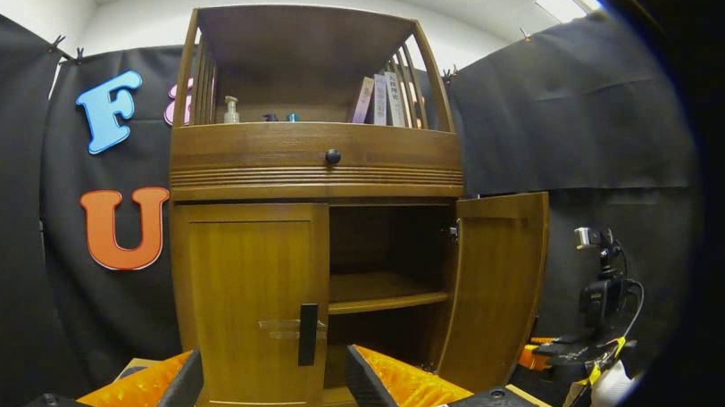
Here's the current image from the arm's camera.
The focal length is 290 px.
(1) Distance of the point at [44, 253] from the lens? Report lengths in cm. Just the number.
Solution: 45.1
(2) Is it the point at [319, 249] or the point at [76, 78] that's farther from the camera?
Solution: point at [76, 78]
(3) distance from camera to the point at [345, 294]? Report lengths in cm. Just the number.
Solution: 53.4
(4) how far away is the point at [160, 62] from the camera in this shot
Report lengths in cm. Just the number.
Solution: 72.3
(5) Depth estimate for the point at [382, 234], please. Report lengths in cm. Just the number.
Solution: 83.3
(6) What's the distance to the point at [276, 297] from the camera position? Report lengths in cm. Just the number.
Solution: 41.1
